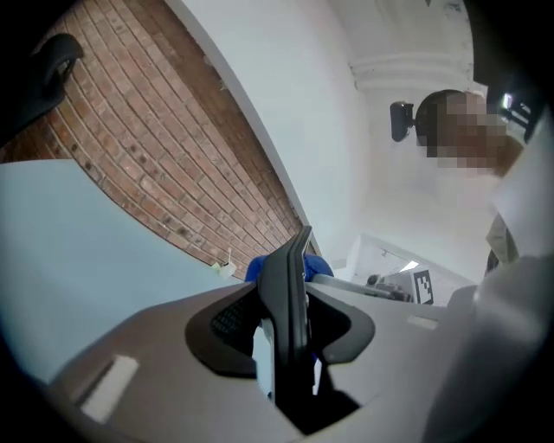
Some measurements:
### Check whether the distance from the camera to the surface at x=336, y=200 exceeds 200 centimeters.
no

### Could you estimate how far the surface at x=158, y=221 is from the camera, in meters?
0.464 meters

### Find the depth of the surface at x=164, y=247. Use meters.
0.459 meters

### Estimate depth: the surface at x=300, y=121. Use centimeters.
61.5 centimeters

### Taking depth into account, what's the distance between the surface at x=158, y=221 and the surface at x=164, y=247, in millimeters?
123 millimeters

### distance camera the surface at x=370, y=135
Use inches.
53.8 inches

